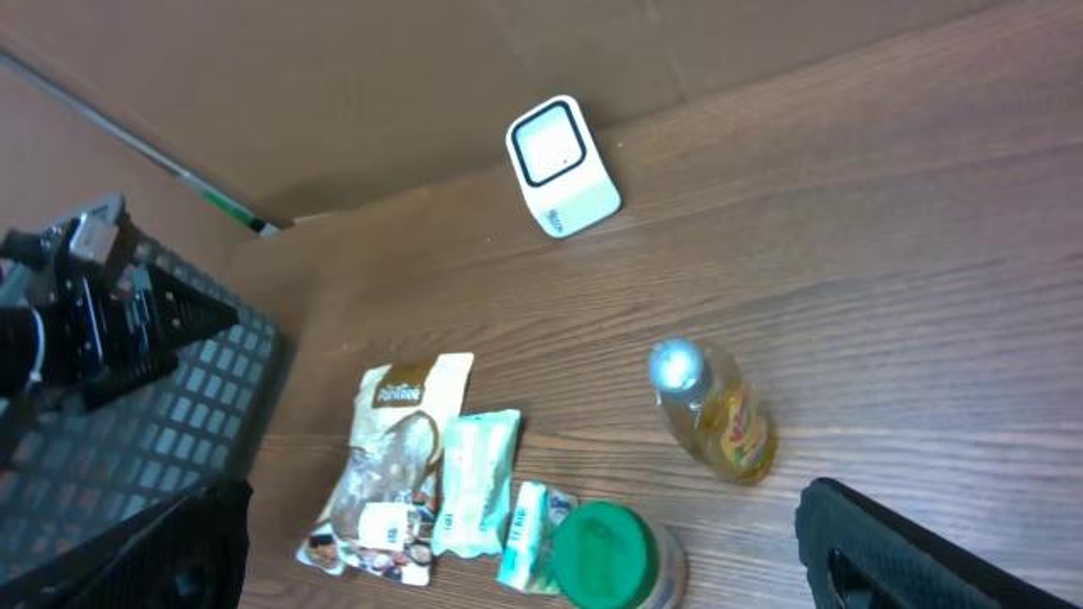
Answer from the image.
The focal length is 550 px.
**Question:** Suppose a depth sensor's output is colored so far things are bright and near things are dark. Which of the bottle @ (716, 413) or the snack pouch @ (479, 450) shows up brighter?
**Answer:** the snack pouch

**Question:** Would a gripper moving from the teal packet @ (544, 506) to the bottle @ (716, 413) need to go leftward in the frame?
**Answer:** no

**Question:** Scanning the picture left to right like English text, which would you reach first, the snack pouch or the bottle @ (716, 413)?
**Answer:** the snack pouch

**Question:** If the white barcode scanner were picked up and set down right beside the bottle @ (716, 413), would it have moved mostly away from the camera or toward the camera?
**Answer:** toward the camera

